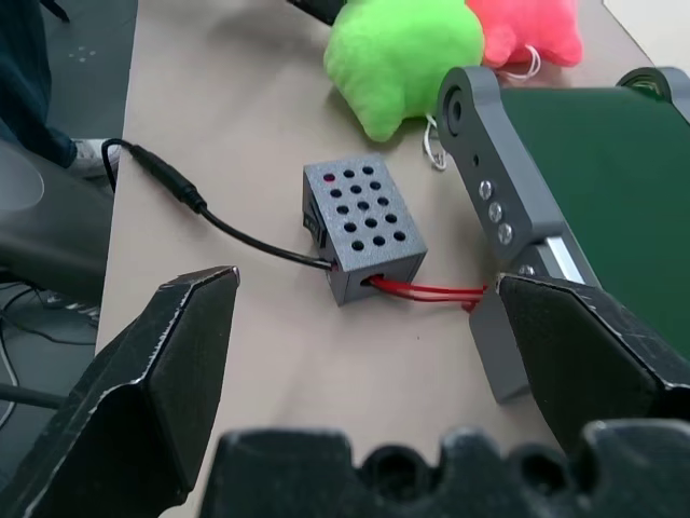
Depth-wise, the spot at (316, 48) or the spot at (49, 338): which comes first?

the spot at (316, 48)

Camera-to-spot at (433, 56) range? Answer in cm.

24.0 centimetres

The spot at (628, 488) vs the spot at (274, 57), which is nearer the lens?

the spot at (628, 488)

From the camera, how far is the spot at (617, 282)? Answer in cm.

14.4 centimetres

What's the camera depth reading for the spot at (226, 218)? Answer in cm.

21.8 centimetres

In three-dimensional space, how far apart are the spot at (226, 218) and the spot at (617, 282)? Answer in cm.

17.2 centimetres

